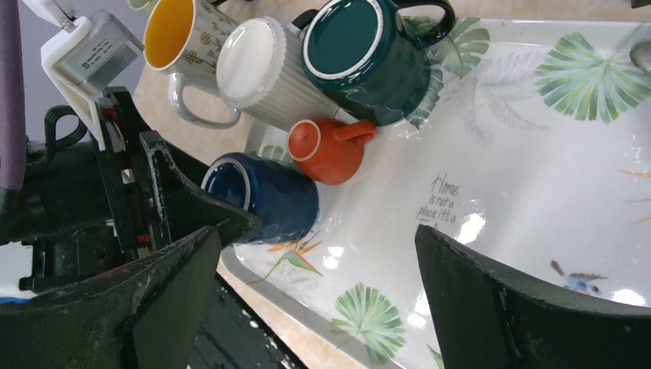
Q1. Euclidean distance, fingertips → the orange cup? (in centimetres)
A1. 15.1

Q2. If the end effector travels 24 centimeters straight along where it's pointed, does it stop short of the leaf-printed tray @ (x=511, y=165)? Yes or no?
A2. No.

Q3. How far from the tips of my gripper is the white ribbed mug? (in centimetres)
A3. 16.8

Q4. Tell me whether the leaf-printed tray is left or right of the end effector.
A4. right

